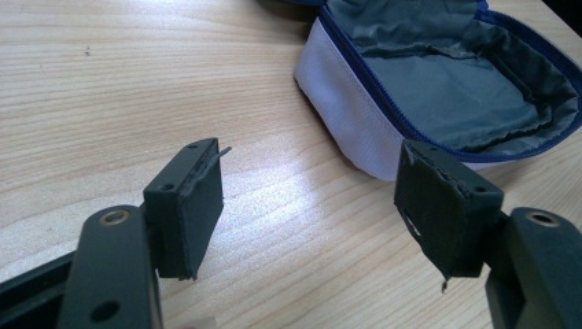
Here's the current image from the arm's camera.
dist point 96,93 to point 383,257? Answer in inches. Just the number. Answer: 6.2
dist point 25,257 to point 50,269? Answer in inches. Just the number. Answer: 2.3
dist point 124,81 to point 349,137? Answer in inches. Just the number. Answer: 4.6
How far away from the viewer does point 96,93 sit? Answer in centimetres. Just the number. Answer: 13.9
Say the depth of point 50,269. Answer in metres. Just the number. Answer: 0.061
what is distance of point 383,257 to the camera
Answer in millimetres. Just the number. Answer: 148
